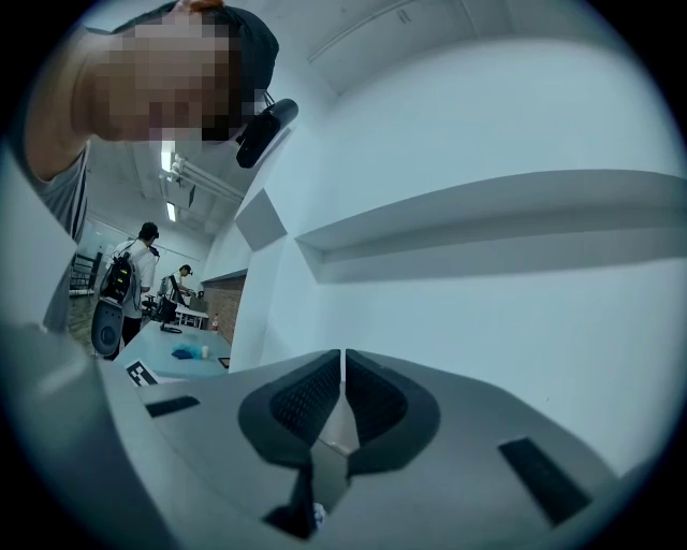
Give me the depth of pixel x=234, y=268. 1253 millimetres.
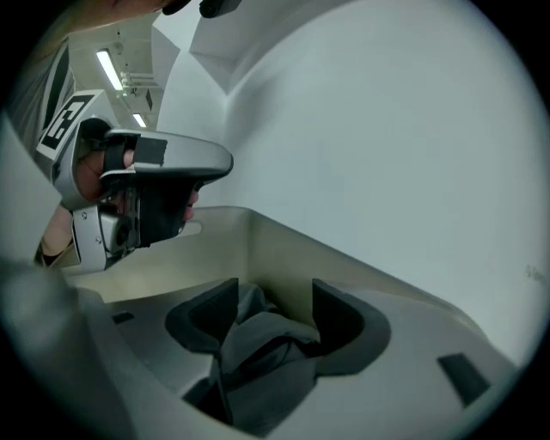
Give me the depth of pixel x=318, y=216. 134 millimetres.
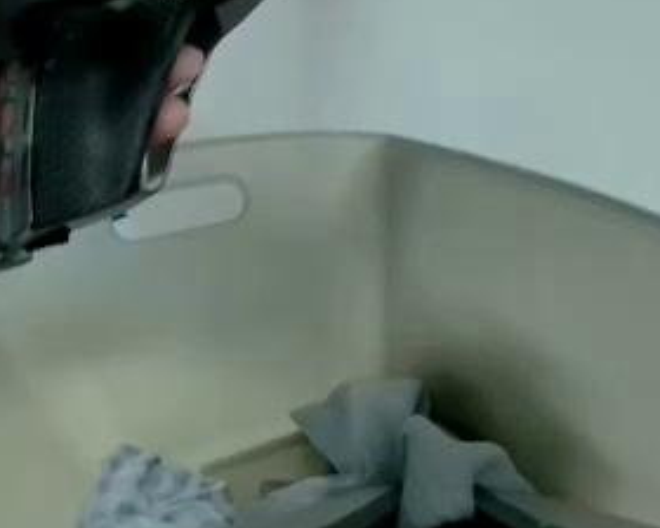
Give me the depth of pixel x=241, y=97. 367 millimetres.
